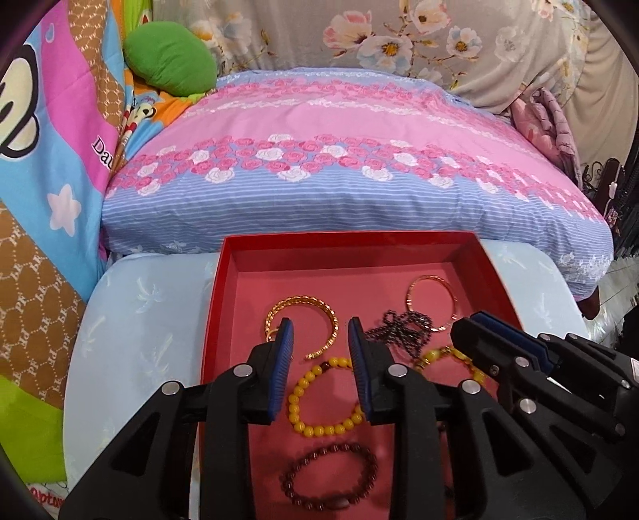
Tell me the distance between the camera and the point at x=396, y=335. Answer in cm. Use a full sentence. Looking through the camera, the point at x=396, y=335 is about 19 cm away.
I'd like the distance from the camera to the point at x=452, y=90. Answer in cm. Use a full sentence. The depth of the point at x=452, y=90 is 76 cm.
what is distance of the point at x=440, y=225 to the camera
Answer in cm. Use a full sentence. The estimated depth of the point at x=440, y=225 from the camera is 29 cm.
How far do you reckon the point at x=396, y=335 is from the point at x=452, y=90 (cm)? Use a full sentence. A straight line from the point at x=396, y=335 to the point at x=452, y=90 would be 111 cm long.
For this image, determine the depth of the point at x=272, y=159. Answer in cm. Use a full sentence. The camera is separated from the point at x=272, y=159 by 30 cm.
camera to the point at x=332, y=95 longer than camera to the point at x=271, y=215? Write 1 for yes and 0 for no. 1
